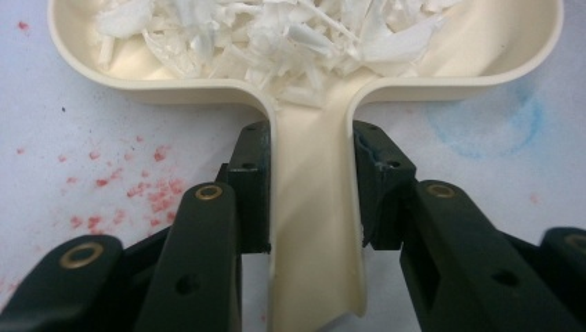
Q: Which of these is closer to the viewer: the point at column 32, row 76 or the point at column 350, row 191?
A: the point at column 350, row 191
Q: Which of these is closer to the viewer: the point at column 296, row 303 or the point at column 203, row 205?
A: the point at column 203, row 205
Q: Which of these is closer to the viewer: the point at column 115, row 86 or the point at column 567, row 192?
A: the point at column 115, row 86
